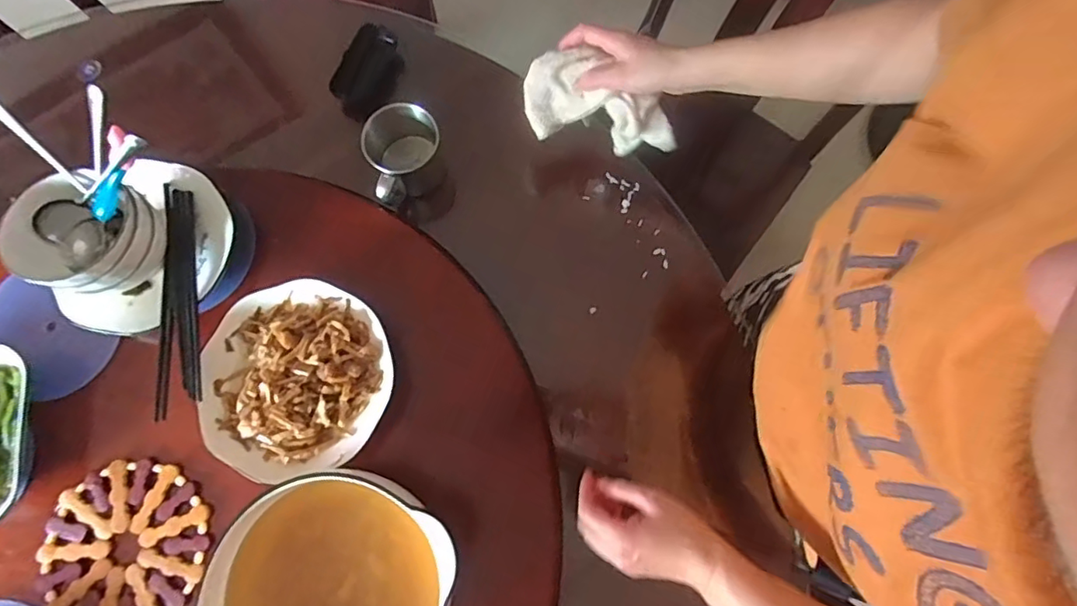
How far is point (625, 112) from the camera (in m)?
0.56
